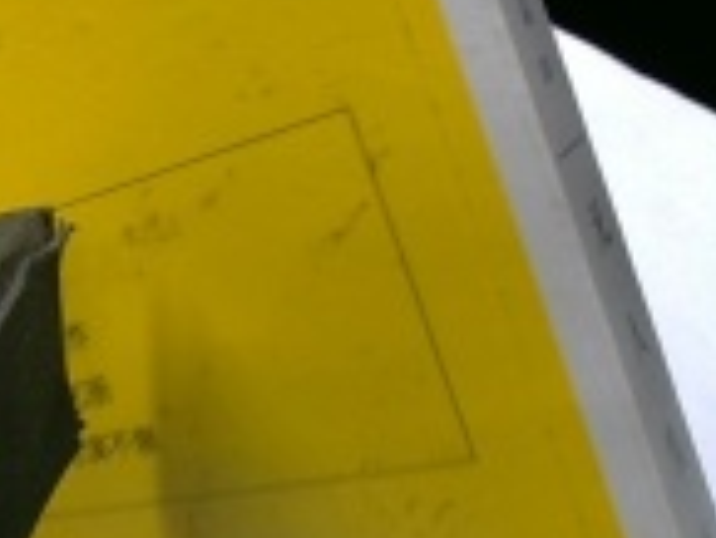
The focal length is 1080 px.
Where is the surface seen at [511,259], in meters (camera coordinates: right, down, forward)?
(0.011, -0.001, 0.080)

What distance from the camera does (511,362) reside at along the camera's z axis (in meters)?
0.082

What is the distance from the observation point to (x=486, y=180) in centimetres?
7.9

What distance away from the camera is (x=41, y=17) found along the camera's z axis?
0.295 feet

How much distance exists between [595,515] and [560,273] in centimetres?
1.9

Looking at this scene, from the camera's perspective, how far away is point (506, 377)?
3.25 inches

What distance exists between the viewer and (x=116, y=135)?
0.295 ft

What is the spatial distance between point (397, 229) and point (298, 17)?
1.8 centimetres

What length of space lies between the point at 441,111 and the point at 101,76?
30 mm

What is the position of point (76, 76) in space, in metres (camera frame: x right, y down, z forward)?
(-0.024, -0.017, 0.090)

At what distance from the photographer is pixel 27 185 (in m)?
0.095

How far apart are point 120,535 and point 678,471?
5.2 cm

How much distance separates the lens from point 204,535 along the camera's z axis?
100mm

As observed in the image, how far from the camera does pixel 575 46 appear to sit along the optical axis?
0.512 metres

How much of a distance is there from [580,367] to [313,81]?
0.029 metres

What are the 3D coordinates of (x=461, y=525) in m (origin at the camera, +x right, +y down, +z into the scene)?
(0.008, 0.020, 0.088)

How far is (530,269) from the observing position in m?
0.079
